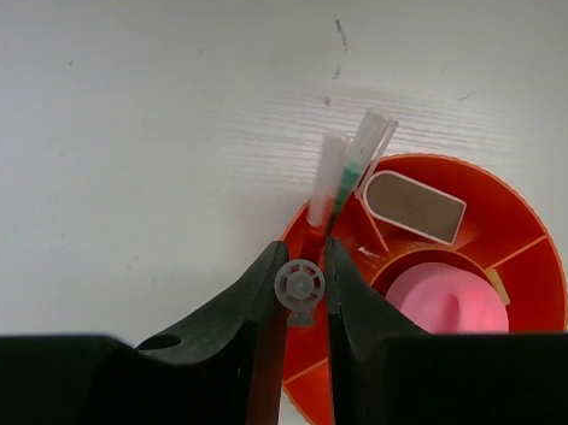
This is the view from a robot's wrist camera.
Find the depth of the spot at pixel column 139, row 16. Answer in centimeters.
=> 32.5 centimeters.
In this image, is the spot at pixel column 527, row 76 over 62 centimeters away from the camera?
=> No.
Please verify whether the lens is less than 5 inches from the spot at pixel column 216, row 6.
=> No.
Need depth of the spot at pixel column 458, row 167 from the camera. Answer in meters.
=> 0.226 meters.
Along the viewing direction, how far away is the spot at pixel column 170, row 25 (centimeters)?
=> 32.4 centimeters.
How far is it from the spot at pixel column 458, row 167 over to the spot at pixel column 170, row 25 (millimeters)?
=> 217 millimeters.
